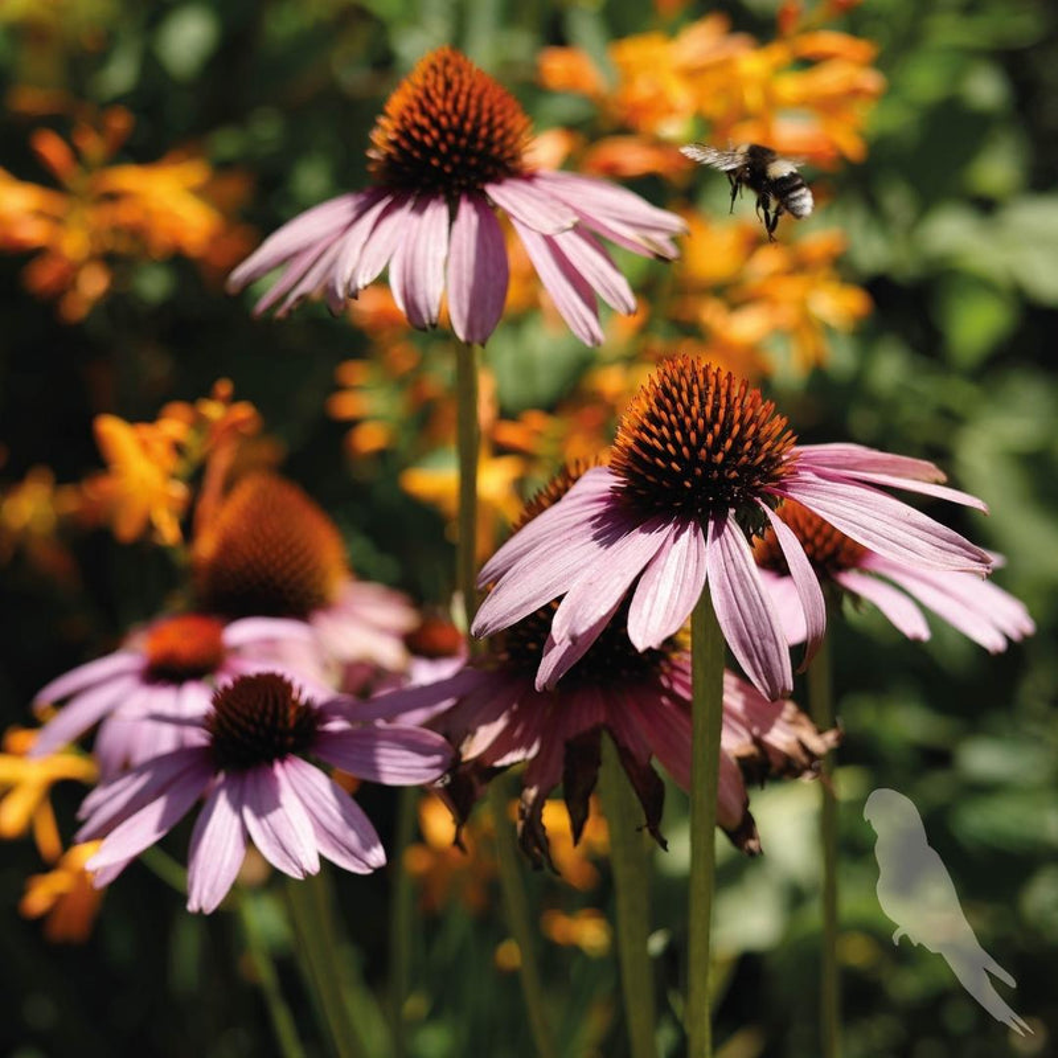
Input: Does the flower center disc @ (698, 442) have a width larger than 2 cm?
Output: yep
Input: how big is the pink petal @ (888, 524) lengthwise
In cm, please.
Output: 3.9 cm
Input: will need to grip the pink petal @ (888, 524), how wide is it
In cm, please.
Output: 1.0 cm
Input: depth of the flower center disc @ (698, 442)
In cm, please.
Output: 38.5 cm
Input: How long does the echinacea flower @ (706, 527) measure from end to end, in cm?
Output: 9.1 cm
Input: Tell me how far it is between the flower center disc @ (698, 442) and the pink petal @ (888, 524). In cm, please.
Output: 4.0 cm
